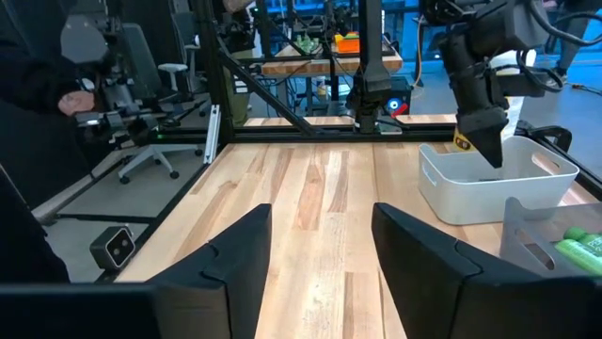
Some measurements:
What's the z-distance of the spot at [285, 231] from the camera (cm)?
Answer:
~49.0 cm
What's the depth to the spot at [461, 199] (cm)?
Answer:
~43.7 cm
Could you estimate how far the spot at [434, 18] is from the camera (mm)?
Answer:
~441 mm
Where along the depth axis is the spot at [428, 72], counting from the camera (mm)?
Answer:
~4024 mm
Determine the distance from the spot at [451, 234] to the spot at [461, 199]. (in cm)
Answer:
~5.6 cm
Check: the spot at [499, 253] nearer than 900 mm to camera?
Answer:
yes
